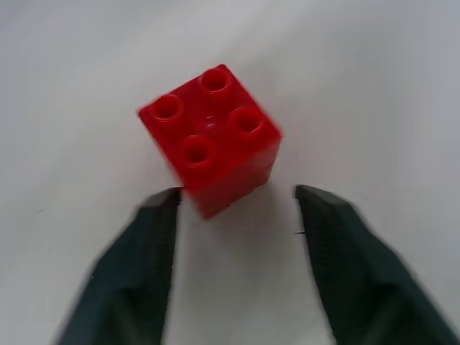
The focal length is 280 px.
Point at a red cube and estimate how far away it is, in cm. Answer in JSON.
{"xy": [219, 140], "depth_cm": 8.5}
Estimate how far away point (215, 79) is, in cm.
9.2
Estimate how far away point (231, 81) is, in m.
0.089
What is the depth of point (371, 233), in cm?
6.9
